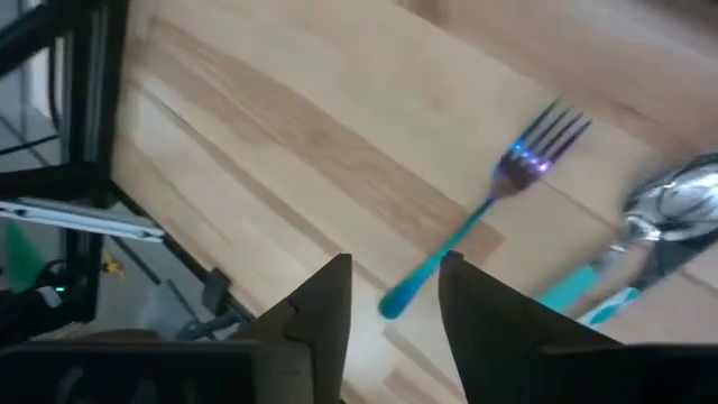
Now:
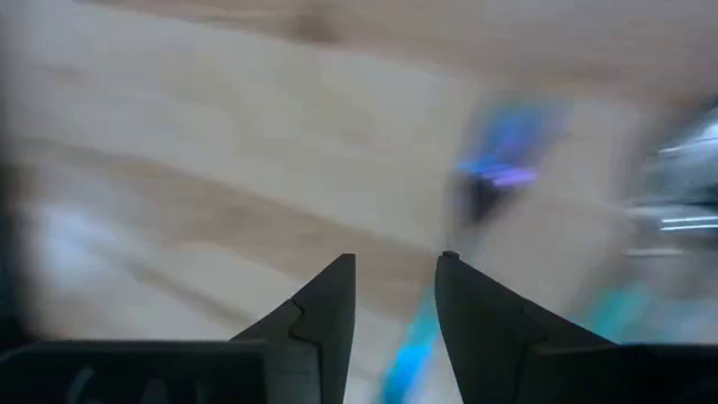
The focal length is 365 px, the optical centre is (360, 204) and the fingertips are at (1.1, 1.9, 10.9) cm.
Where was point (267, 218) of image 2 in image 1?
[342, 143]
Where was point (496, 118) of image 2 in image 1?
[545, 120]
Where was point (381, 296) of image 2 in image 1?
[414, 228]
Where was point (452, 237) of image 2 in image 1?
[483, 197]
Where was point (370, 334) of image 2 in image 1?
[394, 250]
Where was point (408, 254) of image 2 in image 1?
[445, 202]
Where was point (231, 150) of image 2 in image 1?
[330, 82]
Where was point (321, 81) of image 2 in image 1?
[422, 51]
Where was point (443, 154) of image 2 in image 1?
[496, 138]
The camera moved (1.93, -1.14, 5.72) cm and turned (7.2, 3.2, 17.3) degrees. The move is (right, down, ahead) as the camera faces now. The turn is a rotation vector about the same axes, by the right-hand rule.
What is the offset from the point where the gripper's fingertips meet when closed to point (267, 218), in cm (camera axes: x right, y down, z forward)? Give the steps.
Same point in image 1: (342, 143)
Lens distortion: small
Without the rotation = (342, 143) rotated by (-7.2, -3.2, -17.3) degrees = (312, 200)
Parallax in x = 312 − 267 = 45 px
Pixels from centre = 312 − 360 = -48 px
Depth = (focal length × move right − pixels from centre × move ahead) ÷ parallax = (365 × 1.93 − (-48) × 5.72) ÷ 45 = (704.45 − (-274.56)) ÷ 45 = 979.01 ÷ 45 = 21.8 cm
Right of the camera = (x − centre x) × depth ÷ focal length = (267 − 360) × 21.8 ÷ 365 = -5.6 cm
Down from the camera = (y − centre y) × depth ÷ focal length = (218 − 204) × 21.8 ÷ 365 = 0.8 cm
Offset = (right, down, depth) − fingertips = (-5.6, 0.8, 21.8) − (1.1, 1.9, 10.9) = (-6.7, -1.1, 10.9) cm
Between the fingers? no
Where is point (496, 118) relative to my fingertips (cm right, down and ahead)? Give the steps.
Same point in image 1: (545, 120)
Lens distortion: small
Without the rotation = (545, 120) rotated by (-7.2, -3.2, -17.3) degrees = (491, 123)
Parallax in x = 491 − 496 = -5 px, too small to triangulate
Depth by eye ≈ 15.6 cm
Right of the camera = (x − centre x) × depth ÷ focal length = (496 − 360) × 15.6 ÷ 365 = 5.8 cm
Down from the camera = (y − centre y) × depth ÷ focal length = (118 − 204) × 15.6 ÷ 365 = -3.7 cm
Offset = (right, down, depth) − fingertips = (5.8, -3.7, 15.6) − (1.1, 1.9, 10.9) = (4.7, -5.6, 4.7) cm
Between the fingers? no
